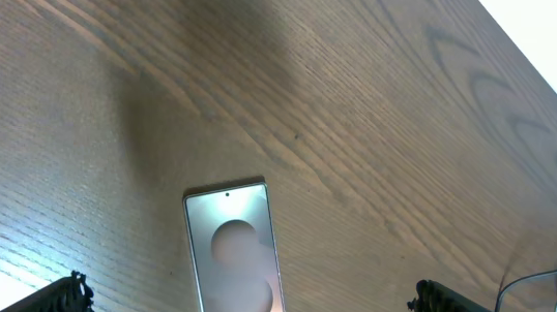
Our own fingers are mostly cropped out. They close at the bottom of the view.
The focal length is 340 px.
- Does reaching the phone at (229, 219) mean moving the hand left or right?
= left
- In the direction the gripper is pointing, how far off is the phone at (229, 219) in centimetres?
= 18.1
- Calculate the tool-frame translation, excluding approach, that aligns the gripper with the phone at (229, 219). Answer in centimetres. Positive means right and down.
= [-2.5, 9.0]
